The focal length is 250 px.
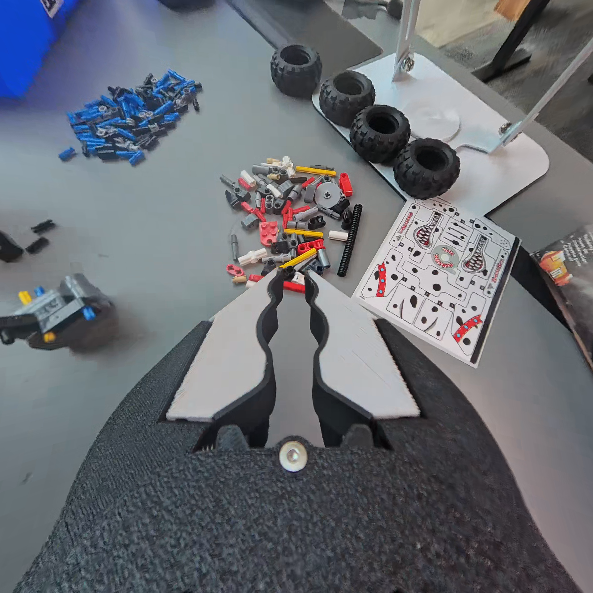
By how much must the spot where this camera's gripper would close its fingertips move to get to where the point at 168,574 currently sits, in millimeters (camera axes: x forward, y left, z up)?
(-115, 19, -57)

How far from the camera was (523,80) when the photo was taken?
1.40 metres

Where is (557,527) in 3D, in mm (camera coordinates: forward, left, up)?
(156, -163, -145)

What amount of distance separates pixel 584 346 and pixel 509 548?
23.2cm

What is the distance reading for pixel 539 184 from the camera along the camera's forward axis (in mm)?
249

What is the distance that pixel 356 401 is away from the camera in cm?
6.7

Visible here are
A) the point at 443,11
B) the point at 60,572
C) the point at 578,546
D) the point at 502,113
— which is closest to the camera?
the point at 60,572

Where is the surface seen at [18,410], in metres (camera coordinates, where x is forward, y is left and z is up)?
(0.169, 0.188, -0.078)

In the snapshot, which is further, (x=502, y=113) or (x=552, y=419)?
(x=502, y=113)

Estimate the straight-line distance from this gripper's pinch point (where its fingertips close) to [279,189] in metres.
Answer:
0.12

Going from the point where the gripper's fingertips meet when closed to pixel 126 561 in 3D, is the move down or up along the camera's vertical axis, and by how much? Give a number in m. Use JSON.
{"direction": "down", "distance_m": 0.056}

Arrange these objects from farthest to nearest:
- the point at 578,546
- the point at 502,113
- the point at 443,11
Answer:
1. the point at 443,11
2. the point at 502,113
3. the point at 578,546

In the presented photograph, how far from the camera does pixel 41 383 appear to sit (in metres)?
0.17

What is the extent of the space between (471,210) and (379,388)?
0.24 m

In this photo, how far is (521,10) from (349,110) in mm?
2385

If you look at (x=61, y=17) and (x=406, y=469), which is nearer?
(x=406, y=469)

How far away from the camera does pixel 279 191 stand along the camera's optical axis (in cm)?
23.0

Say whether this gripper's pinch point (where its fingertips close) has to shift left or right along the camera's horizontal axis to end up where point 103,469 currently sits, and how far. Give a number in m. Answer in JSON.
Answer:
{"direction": "left", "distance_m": 0.041}

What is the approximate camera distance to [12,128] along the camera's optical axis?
250 millimetres

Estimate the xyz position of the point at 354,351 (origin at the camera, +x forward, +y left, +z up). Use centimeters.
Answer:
(8.2, -1.9, -1.8)

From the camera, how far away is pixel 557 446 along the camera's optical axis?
171 mm

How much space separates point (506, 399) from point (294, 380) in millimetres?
154

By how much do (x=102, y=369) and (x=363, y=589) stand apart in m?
0.21

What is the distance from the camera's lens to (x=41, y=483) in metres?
0.16

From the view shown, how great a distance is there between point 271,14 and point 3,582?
1.920ft

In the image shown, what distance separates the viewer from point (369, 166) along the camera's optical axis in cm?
25.0

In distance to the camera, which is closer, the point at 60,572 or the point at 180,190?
the point at 60,572
